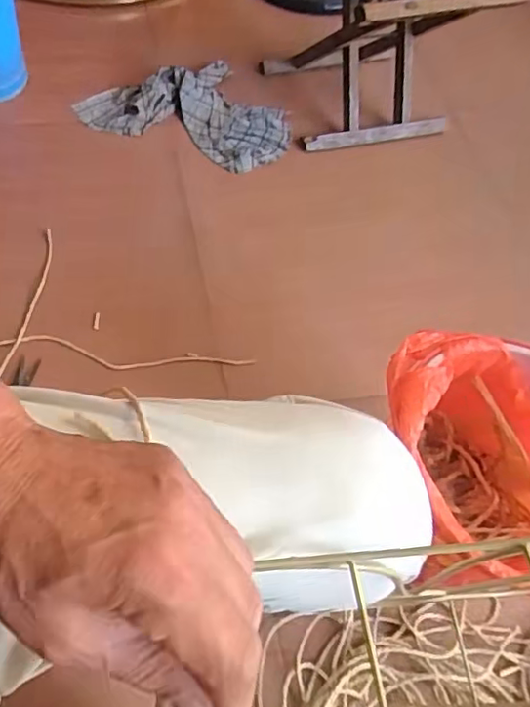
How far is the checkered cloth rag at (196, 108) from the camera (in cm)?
111.2
